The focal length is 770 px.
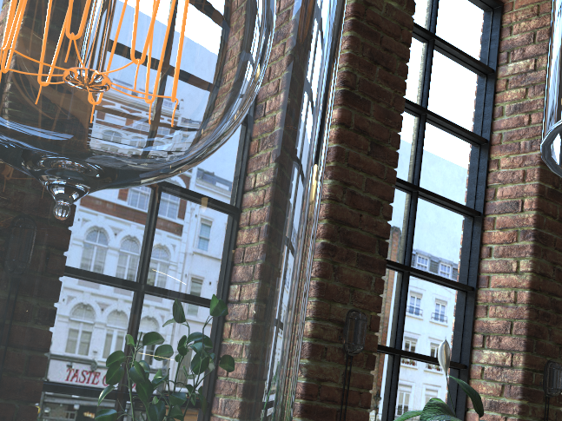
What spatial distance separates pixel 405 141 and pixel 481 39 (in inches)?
30.7

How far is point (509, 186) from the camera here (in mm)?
3553

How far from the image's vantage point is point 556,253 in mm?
3501

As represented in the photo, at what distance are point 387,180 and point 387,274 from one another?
56 centimetres

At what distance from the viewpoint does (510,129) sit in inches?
143

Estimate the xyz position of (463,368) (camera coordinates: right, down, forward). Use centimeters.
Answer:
(78, 68, 343)

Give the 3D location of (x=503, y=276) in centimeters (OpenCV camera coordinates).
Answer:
(94, 29, 346)

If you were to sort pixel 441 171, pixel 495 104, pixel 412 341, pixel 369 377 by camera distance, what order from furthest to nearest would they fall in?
1. pixel 495 104
2. pixel 441 171
3. pixel 412 341
4. pixel 369 377

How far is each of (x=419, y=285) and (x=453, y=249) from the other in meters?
0.28

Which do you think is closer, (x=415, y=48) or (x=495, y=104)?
(x=415, y=48)

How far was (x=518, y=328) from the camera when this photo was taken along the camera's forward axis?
3345mm

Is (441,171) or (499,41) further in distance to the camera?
(499,41)

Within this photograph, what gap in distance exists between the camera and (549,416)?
3371 millimetres

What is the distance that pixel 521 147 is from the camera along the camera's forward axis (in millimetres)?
3563

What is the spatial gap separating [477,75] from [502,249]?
0.83 metres

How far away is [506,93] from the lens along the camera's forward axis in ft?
12.1

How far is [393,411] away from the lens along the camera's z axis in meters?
3.12

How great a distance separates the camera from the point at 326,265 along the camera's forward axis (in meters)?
2.54

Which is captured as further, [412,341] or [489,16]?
[489,16]

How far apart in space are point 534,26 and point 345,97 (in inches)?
56.4

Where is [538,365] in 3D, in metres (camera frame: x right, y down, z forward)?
(1.05, 0.65, 3.34)

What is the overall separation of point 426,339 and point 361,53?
129 cm

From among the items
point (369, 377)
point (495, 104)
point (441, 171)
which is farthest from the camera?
point (495, 104)
